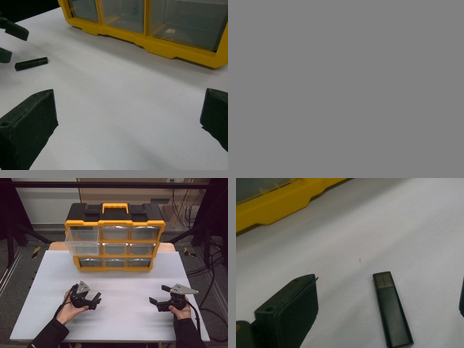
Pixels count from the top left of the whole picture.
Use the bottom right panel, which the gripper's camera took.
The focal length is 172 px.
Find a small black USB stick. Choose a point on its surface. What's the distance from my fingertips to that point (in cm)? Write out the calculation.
Where the fingertips would meet: at (386, 283), depth ≈ 11.4 cm
Small black USB stick: at (392, 309), depth ≈ 12.8 cm
Forward = object depth - fingertip depth = 12.8 - 11.4 = 1.4 cm
Right of the fingertips ≈ 0.6 cm
Down from the fingertips ≈ 2.1 cm
Straight-line distance = sqrt(forward^2 + right^2 + down^2) = sqrt(1.4^2 + 0.6^2 + 2.1^2) = 2.6 cm
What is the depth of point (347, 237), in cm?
17.8
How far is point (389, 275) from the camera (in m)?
0.145
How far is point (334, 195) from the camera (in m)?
0.216
